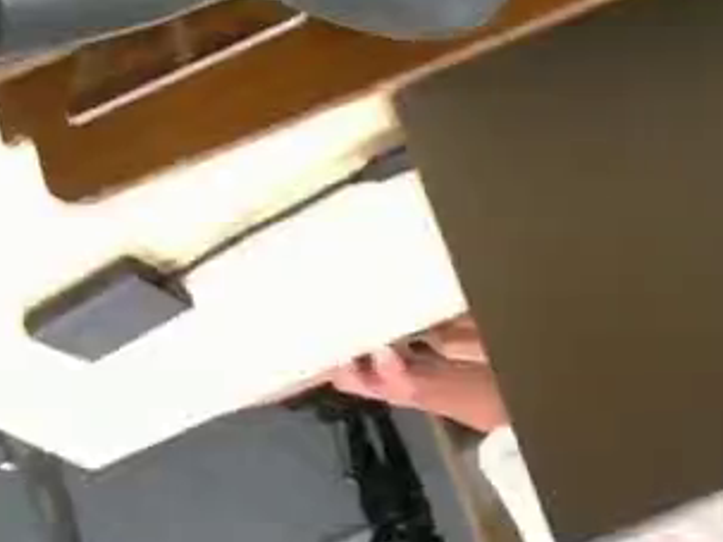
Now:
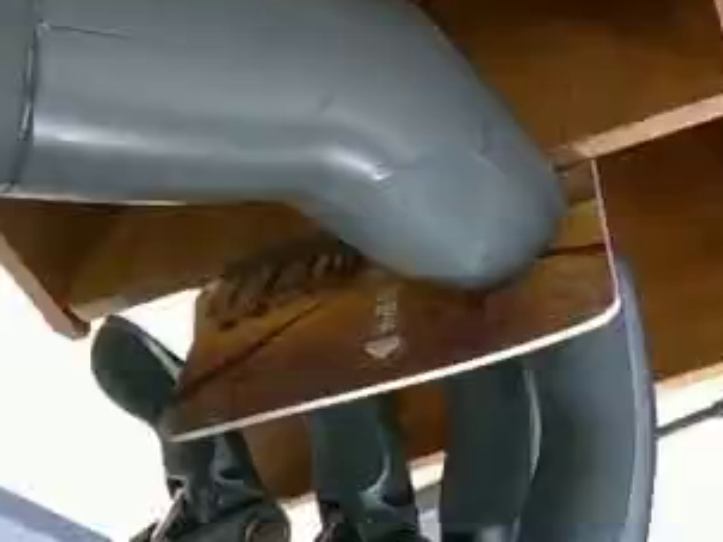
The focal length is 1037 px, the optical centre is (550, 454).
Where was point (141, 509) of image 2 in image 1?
out of view
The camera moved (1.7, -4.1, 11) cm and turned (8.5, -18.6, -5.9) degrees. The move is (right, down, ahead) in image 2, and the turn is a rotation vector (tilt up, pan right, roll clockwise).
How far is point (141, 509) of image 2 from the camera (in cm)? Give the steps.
Match in image 1: out of view, so can't triangulate
Depth by eye ≈ 44.3 cm
